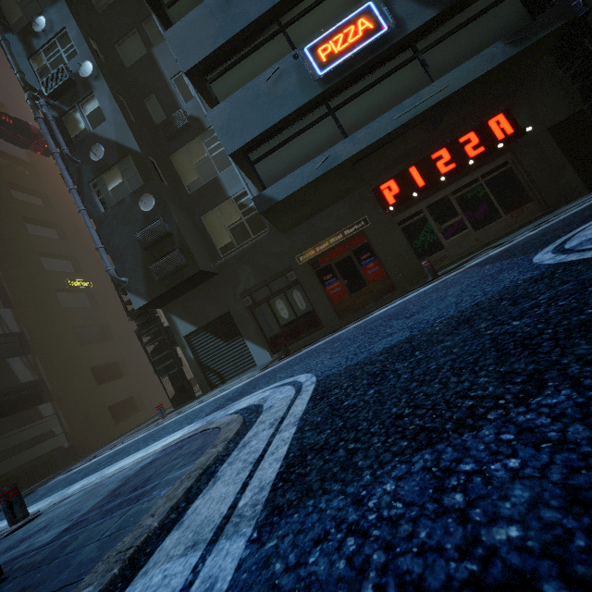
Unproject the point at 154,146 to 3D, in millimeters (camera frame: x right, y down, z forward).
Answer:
(-5974, -6285, 12453)

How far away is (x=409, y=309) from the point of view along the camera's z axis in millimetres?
5305

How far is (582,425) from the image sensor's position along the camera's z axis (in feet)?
2.89

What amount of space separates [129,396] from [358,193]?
21.3m

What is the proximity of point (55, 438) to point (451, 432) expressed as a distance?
21.7 m

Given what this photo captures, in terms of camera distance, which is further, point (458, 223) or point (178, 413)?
point (458, 223)

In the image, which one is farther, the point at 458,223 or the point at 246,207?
the point at 246,207

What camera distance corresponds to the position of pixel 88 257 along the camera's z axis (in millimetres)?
25078

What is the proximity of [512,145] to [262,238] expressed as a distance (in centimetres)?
914

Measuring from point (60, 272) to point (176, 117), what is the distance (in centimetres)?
1689

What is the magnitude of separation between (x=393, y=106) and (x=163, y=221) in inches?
319

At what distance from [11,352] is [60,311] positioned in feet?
13.4

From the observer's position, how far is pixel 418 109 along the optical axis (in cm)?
771

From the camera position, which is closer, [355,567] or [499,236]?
[355,567]

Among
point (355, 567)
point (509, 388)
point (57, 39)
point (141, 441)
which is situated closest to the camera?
point (355, 567)

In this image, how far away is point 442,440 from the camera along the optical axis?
1159 millimetres

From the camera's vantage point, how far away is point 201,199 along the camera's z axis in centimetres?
1211

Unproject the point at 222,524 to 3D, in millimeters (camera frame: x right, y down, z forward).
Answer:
(-350, 1090, 1409)

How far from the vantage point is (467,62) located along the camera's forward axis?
7500 millimetres

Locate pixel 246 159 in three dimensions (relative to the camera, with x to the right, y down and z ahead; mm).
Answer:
(-1560, -4300, 9328)

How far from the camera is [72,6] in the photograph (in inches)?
477

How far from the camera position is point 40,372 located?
17.1 m

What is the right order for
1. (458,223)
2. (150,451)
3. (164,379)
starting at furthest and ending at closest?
1. (164,379)
2. (458,223)
3. (150,451)
